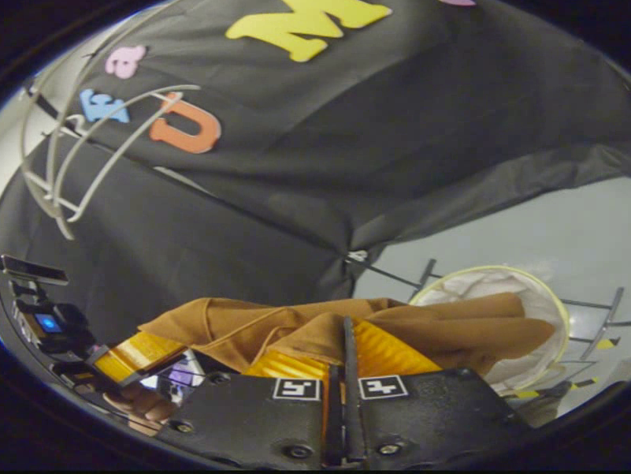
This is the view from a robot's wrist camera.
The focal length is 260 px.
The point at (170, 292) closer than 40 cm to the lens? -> no
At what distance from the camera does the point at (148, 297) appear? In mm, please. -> The point at (148, 297) has a depth from the camera of 1009 mm.
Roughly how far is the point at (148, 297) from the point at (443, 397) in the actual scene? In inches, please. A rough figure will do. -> The straight-line distance between the point at (148, 297) and the point at (443, 397) is 52 in.
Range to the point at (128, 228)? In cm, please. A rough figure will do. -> The camera sees the point at (128, 228) at a depth of 77 cm.
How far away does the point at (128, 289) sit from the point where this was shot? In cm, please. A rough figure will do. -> In this image, the depth of the point at (128, 289) is roughly 97 cm.
